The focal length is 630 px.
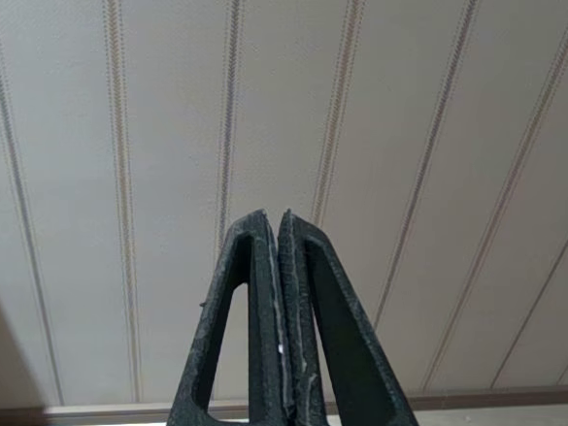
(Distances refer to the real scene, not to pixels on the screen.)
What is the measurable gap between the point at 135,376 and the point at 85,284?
233 millimetres

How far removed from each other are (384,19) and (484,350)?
2.180 ft

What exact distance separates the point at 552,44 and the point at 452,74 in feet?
0.373

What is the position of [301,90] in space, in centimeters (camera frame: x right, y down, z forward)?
(1.9, -14.5, 76.8)

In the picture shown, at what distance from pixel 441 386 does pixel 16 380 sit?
77.9cm

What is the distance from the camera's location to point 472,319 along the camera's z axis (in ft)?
3.552

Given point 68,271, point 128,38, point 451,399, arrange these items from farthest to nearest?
point 451,399
point 68,271
point 128,38

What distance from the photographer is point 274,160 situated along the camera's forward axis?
0.827m

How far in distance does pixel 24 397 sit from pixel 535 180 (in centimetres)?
90.7

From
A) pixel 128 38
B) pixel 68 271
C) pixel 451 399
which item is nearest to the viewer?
pixel 128 38

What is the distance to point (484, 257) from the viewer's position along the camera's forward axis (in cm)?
98.7

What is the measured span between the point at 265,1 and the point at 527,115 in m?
0.368

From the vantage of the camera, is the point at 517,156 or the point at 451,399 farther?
the point at 451,399

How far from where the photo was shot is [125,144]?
78.2cm

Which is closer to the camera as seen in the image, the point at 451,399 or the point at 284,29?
the point at 284,29

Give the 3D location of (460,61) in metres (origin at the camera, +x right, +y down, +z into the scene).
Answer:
(0.204, -0.176, 0.770)

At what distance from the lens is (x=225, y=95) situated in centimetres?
75.8

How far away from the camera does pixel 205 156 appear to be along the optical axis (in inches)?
31.83

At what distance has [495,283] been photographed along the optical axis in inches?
40.55

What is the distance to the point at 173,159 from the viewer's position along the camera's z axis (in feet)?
2.646

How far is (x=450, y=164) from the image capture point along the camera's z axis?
0.866 m

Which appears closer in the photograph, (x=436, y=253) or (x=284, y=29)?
(x=284, y=29)

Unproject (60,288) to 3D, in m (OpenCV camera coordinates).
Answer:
(-0.338, 0.114, 0.918)
